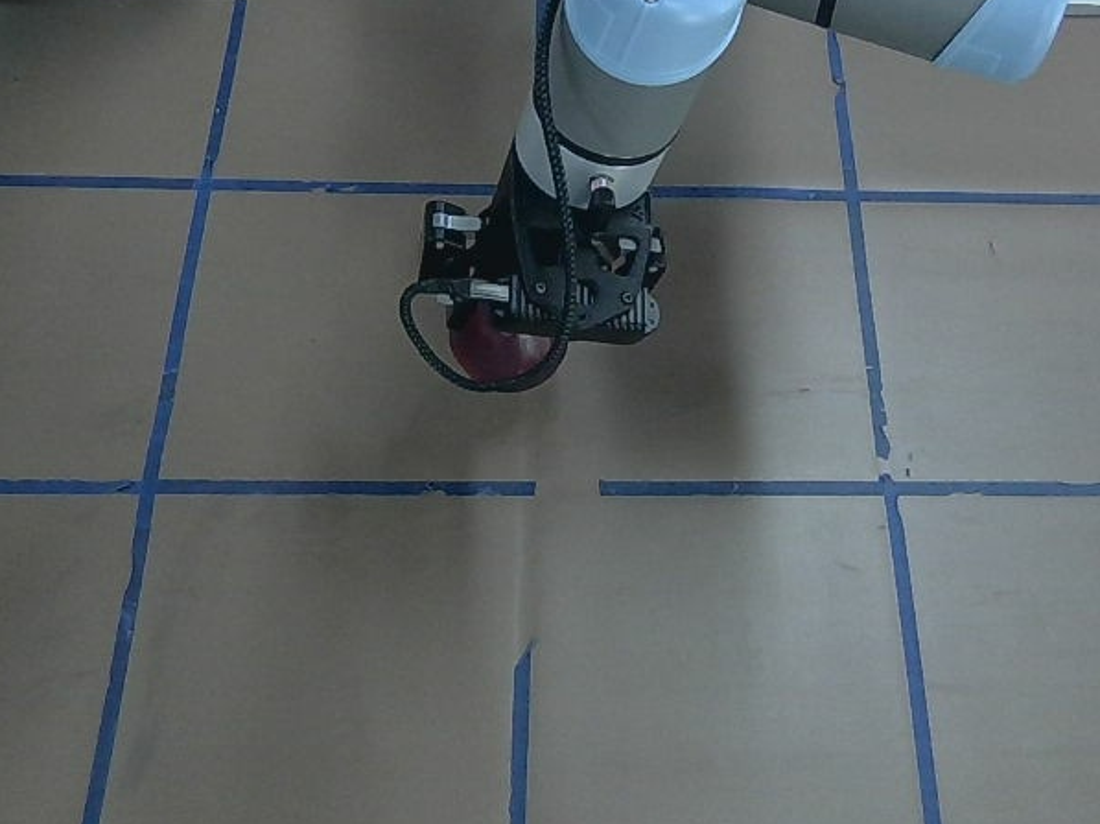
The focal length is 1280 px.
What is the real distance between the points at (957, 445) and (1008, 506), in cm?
5.2
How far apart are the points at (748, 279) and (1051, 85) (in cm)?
31.7
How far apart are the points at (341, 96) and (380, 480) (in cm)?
32.5
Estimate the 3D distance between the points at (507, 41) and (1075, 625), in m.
0.61
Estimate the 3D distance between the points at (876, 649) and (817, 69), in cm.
46.9
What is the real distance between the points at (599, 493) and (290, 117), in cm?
39.1
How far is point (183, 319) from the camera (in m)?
0.91
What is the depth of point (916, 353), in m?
0.92
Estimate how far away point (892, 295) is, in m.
0.94
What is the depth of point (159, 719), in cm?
76.8
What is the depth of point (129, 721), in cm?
76.8
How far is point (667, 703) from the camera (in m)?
0.79
